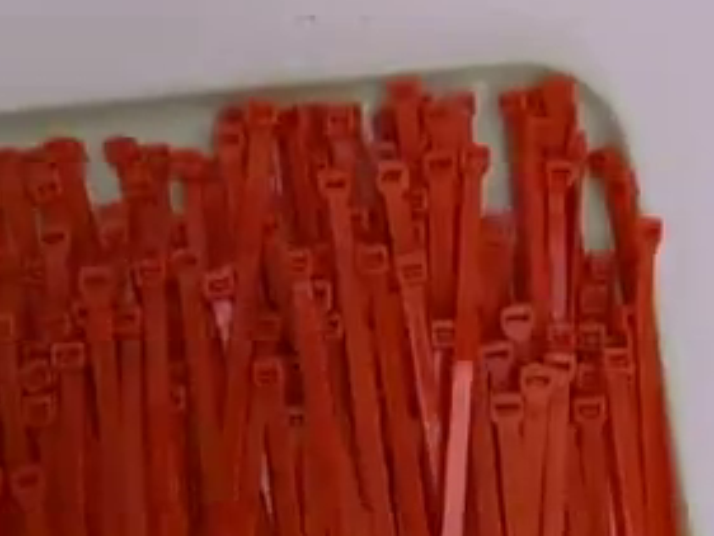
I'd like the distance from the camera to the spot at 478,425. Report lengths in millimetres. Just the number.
281
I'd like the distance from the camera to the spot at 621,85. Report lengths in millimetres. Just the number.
320
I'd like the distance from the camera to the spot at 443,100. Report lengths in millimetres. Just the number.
297
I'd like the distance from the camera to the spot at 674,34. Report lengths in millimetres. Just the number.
325
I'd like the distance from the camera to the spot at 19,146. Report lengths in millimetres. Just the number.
290
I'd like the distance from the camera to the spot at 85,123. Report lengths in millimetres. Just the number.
294
